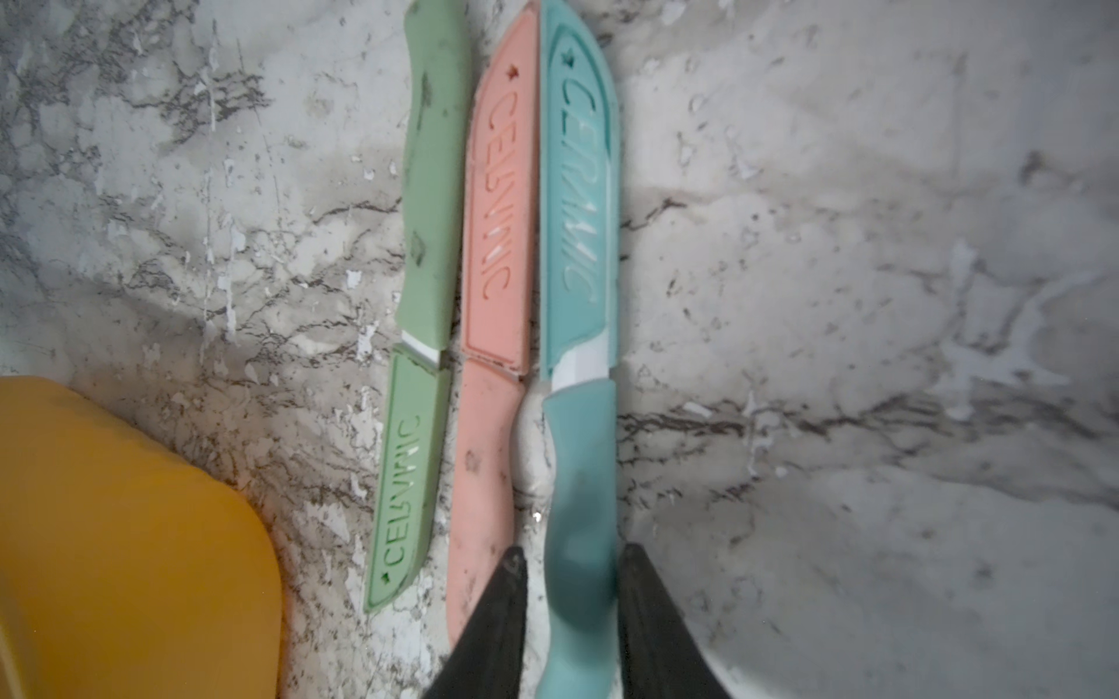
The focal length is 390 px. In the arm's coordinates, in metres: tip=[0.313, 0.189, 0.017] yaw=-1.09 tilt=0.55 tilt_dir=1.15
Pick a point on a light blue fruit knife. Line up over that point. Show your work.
Light blue fruit knife: pixel (580, 141)
Spot straight below the gripper: (564, 570)
Offset right in the picture ≈ 0.002 m
Offset up in the picture ≈ 0.096 m
Picture right, in the arm's axes = (cos(yaw), sin(yaw)) = (cos(-1.09), sin(-1.09)) = (0.462, -0.887)
Picture up, in the arm's axes = (-sin(yaw), cos(yaw)) = (0.887, 0.462)
Move = offset right * picture right + offset up * picture up = 0.002 * (0.462, -0.887) + 0.096 * (0.887, 0.462) = (0.086, 0.043) m
Goal = tip + move = (0.313, 0.189) + (0.086, 0.043) = (0.399, 0.232) m
Distance to move = sqrt(0.086^2 + 0.043^2) = 0.096 m
Lined up already (within 0.02 m)? 0.096 >= 0.02, so no
